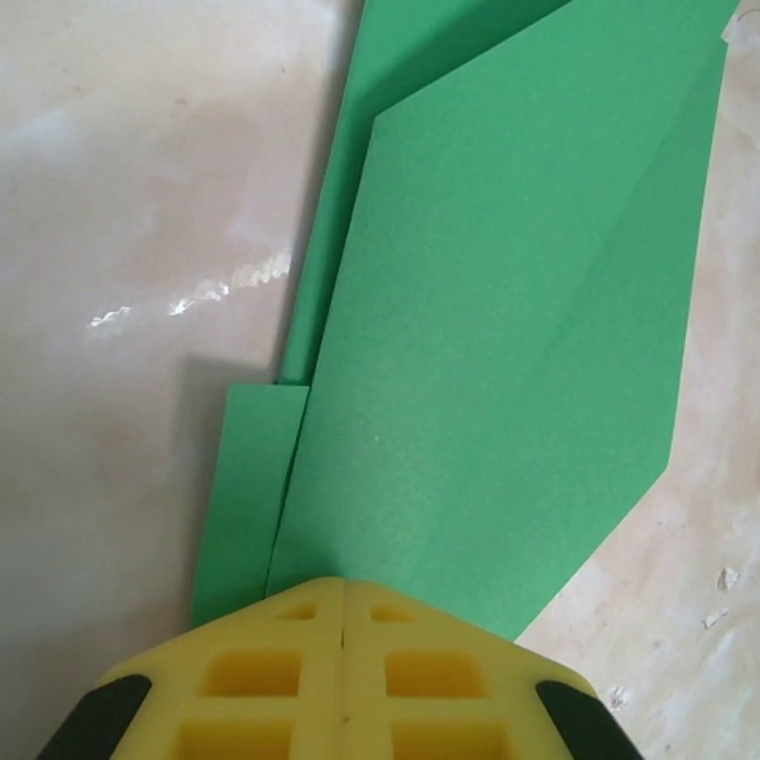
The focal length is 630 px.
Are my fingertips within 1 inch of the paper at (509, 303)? no
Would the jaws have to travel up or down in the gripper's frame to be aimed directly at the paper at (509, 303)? up
